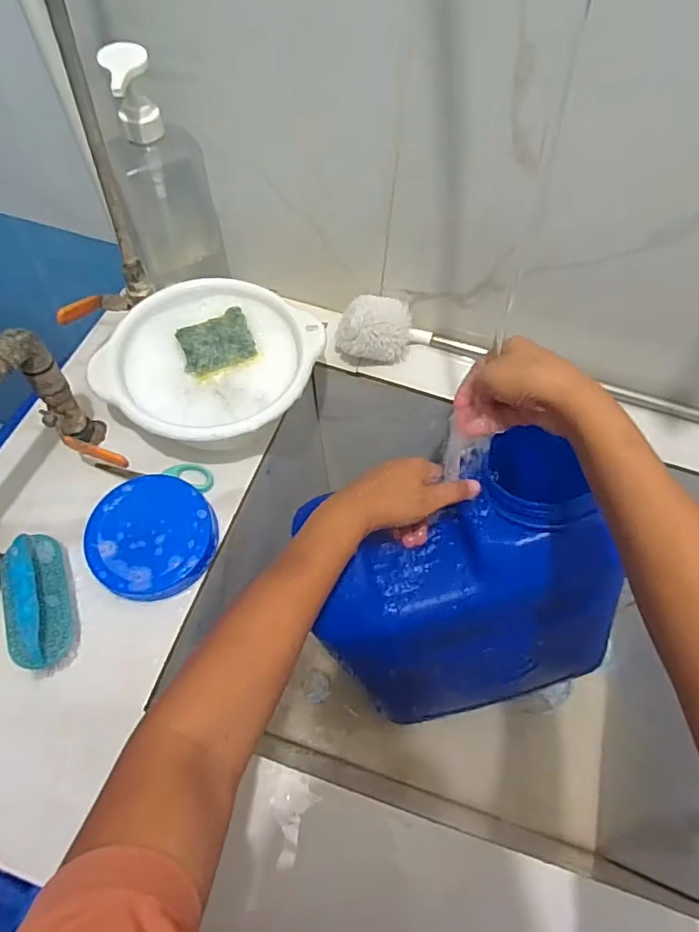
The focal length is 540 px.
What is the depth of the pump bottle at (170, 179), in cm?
53.5
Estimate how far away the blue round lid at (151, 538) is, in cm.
51.8
